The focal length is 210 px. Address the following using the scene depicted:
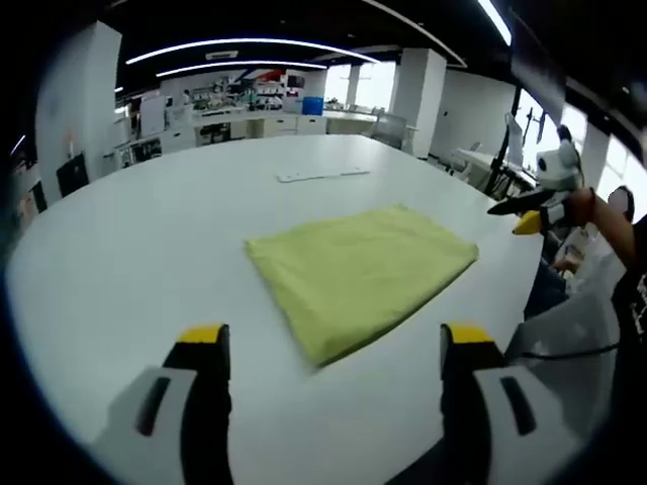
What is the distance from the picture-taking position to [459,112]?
3.86 m

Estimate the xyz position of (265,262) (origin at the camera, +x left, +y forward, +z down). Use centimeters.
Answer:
(9.7, 29.3, 3.5)

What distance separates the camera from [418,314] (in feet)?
0.82

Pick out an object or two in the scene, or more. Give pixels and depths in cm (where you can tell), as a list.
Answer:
- folded yellow-green garment (359, 273): 30.1 cm
- white worktop (120, 263)

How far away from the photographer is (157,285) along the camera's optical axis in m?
0.23

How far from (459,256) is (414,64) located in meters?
5.02

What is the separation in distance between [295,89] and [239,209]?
5671 mm

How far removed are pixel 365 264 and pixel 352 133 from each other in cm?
308.8

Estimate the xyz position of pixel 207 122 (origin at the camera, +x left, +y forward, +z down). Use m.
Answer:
(1.389, 1.805, -1.274)

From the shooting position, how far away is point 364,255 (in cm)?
33.3

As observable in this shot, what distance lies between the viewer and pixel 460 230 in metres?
0.44

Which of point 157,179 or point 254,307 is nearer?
point 254,307

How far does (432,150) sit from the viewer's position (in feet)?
15.95

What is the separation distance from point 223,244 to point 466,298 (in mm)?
398

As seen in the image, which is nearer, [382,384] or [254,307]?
[382,384]

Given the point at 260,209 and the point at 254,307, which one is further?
the point at 260,209

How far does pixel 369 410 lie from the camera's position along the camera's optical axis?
15.1 cm

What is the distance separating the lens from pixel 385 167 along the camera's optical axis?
0.75 m
